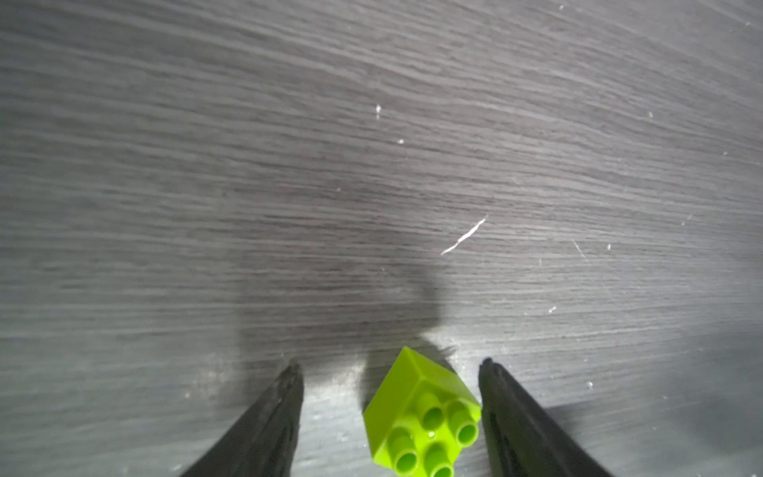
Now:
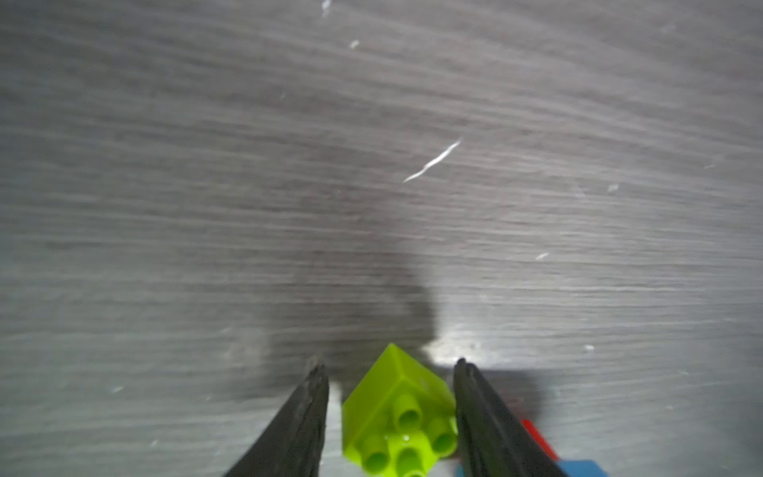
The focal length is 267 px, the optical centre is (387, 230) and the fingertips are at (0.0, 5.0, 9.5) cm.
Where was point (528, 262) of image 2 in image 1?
[541, 315]
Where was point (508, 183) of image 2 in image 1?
[525, 250]
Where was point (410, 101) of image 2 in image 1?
[445, 187]
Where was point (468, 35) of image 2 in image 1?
[494, 129]
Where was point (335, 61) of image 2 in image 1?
[384, 157]
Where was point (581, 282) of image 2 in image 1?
[584, 328]
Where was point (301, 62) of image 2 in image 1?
[356, 159]
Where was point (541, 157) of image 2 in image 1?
[552, 226]
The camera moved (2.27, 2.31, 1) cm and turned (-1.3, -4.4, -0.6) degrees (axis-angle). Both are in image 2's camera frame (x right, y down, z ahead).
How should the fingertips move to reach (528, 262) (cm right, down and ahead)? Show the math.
Same point in image 1: (541, 315)
Lens distortion: small
Corrected for the turn = (541, 315) rotated by (1.3, 4.4, 0.6) degrees = (567, 314)
Parallax in y = 314 - 262 = 52 px
Pixels from centre = 314 - 230 = 84 px
Depth = (focal length * move down - pixels from centre * move ahead) / parallax = (267 * 2.31 - 84 * 1) / 52 = (616.77 - 84) / 52 = 532.77 / 52 = 10.2 cm
Right of the camera = (x - centre x) * depth / focal length = (528 - 387) * 10.2 / 267 = 5.4 cm
Down from the camera = (y - centre y) * depth / focal length = (262 - 230) * 10.2 / 267 = 1.2 cm
From the fingertips = (right, down, depth) - fingertips = (5.4, 1.2, 10.2) - (0.0, 5.0, 9.5) = (5.4, -3.8, 0.7) cm
If I closed now, would that point be between the fingertips? no
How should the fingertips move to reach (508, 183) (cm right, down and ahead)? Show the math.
Same point in image 1: (525, 250)
Lens distortion: small
Corrected for the turn = (525, 250) rotated by (1.3, 4.4, 0.6) degrees = (552, 246)
Parallax in y = 246 - 183 = 63 px
Pixels from centre = 246 - 230 = 16 px
Depth = (focal length * move down - pixels from centre * move ahead) / parallax = (267 * 2.31 - 16 * 1) / 63 = (616.77 - 16) / 63 = 600.77 / 63 = 9.5 cm
Right of the camera = (x - centre x) * depth / focal length = (508 - 387) * 9.5 / 267 = 4.3 cm
Down from the camera = (y - centre y) * depth / focal length = (183 - 230) * 9.5 / 267 = -1.7 cm
From the fingertips = (right, down, depth) - fingertips = (4.3, -1.7, 9.5) - (0.0, 5.0, 9.5) = (4.3, -6.7, 0.0) cm
If I closed now, would that point be between the fingertips? no
